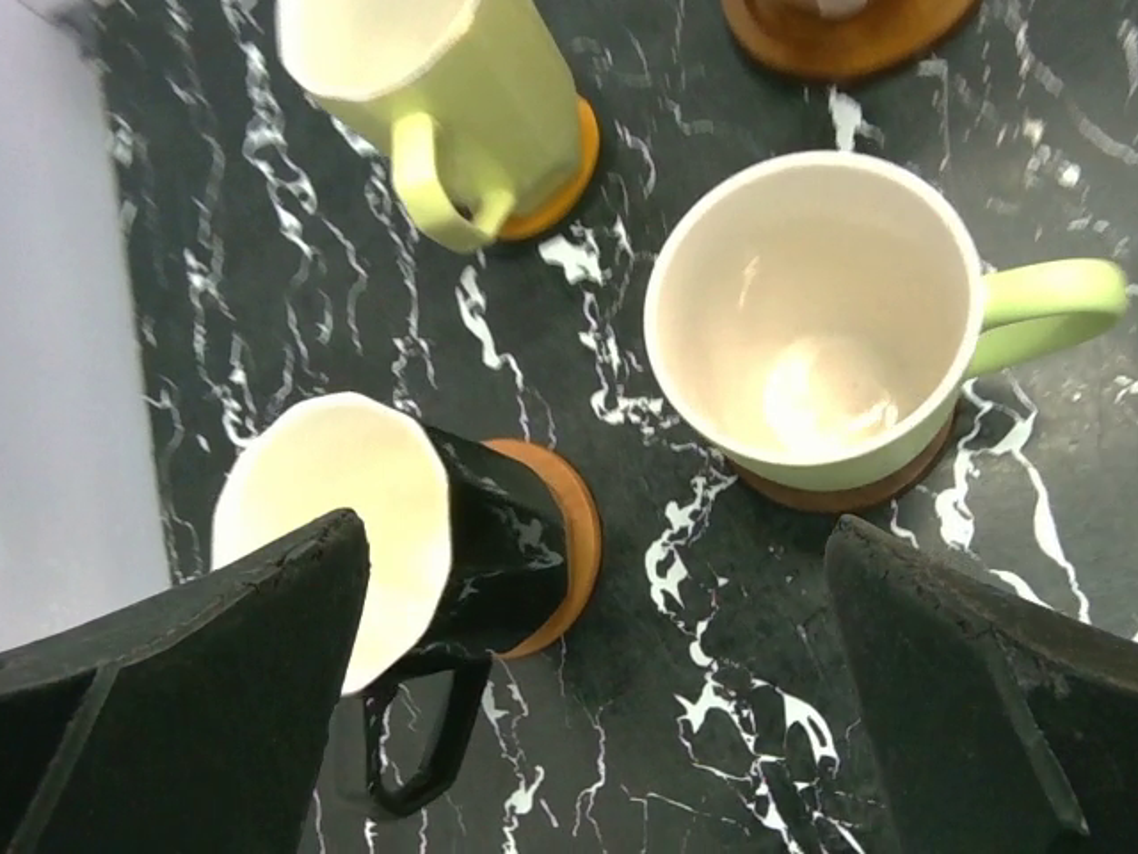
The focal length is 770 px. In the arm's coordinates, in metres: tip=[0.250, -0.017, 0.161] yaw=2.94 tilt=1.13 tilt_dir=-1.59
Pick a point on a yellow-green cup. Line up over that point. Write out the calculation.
Yellow-green cup: at (827, 310)
Spot straight below the gripper: (739, 564)
Offset right in the image ≈ 0.040 m
Offset up in the image ≈ 0.079 m
Image right, in the arm's axes = (cos(yaw), sin(yaw)) = (cos(2.94), sin(2.94)) = (-0.980, 0.200)
Image up, in the arm's axes = (-sin(yaw), cos(yaw)) = (-0.200, -0.980)
Move = offset right × image right + offset up × image up = 0.040 × (-0.980, 0.200) + 0.079 × (-0.200, -0.980) = (-0.055, -0.069) m
New position = tip + move = (0.250, -0.017) + (-0.055, -0.069) = (0.195, -0.086) m
Distance to move = √((-0.055)² + (-0.069)²) = 0.088 m
Lined up already (within 0.02 m)? 0.088 ≥ 0.02, so no
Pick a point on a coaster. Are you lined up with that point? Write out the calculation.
Coaster: at (580, 582)
Spot straight below the gripper: (739, 564)
Offset right in the image ≈ -0.062 m
Offset up in the image ≈ -0.007 m
Image right, in the arm's axes = (cos(yaw), sin(yaw)) = (cos(2.94), sin(2.94)) = (-0.980, 0.200)
Image up, in the arm's axes = (-sin(yaw), cos(yaw)) = (-0.200, -0.980)
Move = offset right × image right + offset up × image up = -0.062 × (-0.980, 0.200) + (-0.007) × (-0.200, -0.980) = (0.062, -0.006) m
New position = tip + move = (0.250, -0.017) + (0.062, -0.006) = (0.312, -0.023) m
Distance to move = √(0.062² + (-0.006)²) = 0.062 m
Lined up (within 0.02 m)? 0.062 ≥ 0.02, so no
